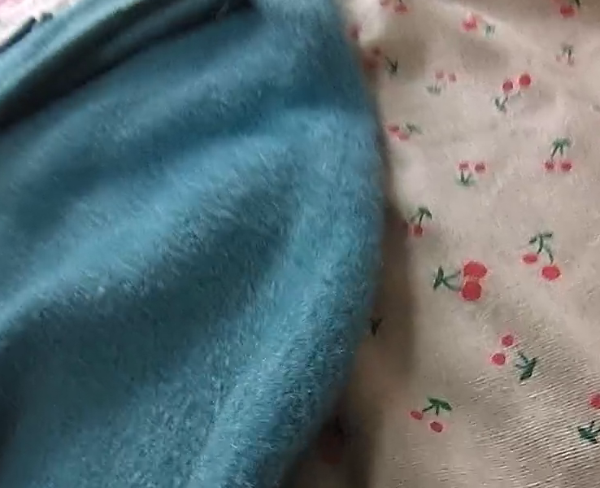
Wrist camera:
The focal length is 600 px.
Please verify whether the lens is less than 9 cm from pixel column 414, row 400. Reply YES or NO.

NO

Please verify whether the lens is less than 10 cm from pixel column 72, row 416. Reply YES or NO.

NO

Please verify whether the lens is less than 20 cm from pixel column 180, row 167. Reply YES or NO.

NO

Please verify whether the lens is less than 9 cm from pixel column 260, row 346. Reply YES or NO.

NO

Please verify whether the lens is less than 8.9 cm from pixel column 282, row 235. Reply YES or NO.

NO

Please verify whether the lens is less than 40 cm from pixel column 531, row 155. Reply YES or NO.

YES

